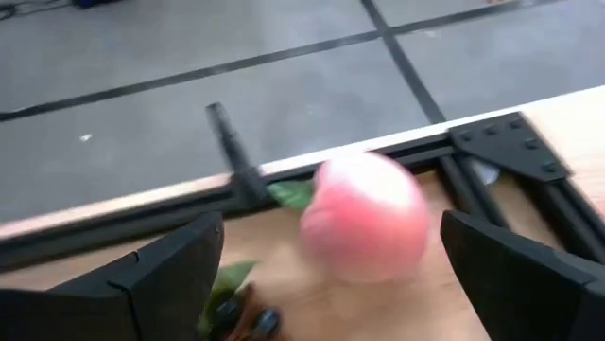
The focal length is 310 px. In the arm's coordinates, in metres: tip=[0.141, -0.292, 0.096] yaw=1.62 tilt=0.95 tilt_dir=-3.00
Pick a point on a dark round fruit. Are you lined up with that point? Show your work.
Dark round fruit: pixel (267, 322)
Where the gripper would land if it went straight down: (345, 285)
Offset right in the picture ≈ -0.042 m
Offset up in the picture ≈ -0.022 m
Picture right, in the arm's axes = (cos(yaw), sin(yaw)) = (cos(1.62), sin(1.62)) = (-0.049, 0.999)
Picture up, in the arm's axes = (-sin(yaw), cos(yaw)) = (-0.999, -0.049)
Move = offset right × picture right + offset up × picture up = -0.042 × (-0.049, 0.999) + (-0.022) × (-0.999, -0.049) = (0.024, -0.041) m
New position = tip + move = (0.141, -0.292) + (0.024, -0.041) = (0.165, -0.333) m
Distance to move = √(0.024² + (-0.041)²) = 0.048 m
Lined up (within 0.02 m)? 0.048 ≥ 0.02, so no
